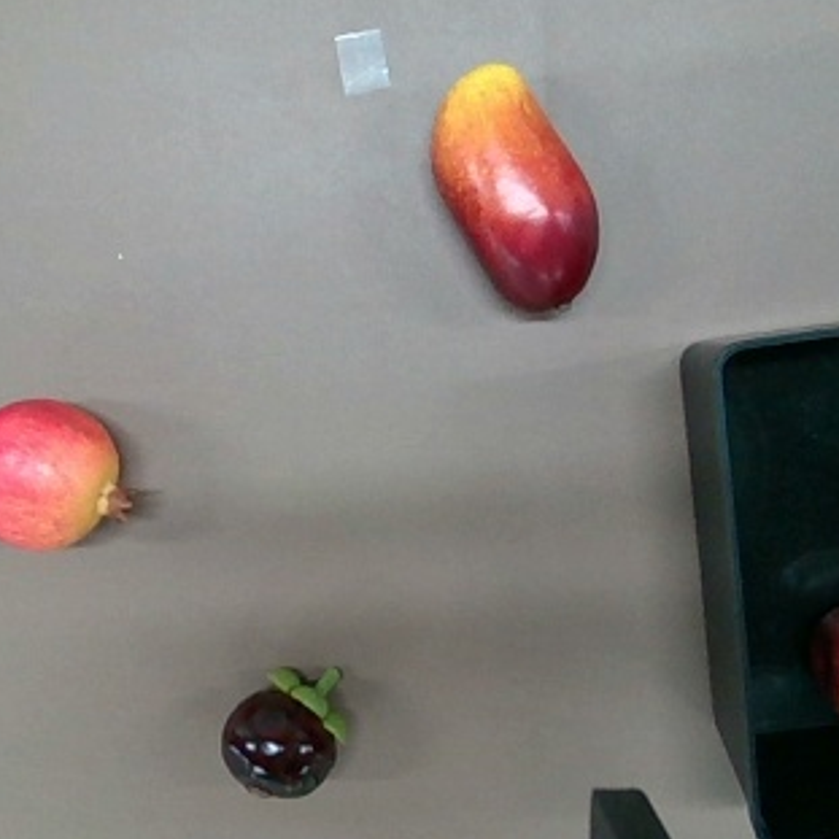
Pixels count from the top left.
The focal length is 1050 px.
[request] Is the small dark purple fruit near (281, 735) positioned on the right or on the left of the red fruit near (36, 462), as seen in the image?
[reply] right
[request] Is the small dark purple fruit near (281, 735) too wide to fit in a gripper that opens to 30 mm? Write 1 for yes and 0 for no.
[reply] 1
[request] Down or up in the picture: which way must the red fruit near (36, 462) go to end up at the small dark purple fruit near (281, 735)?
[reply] down
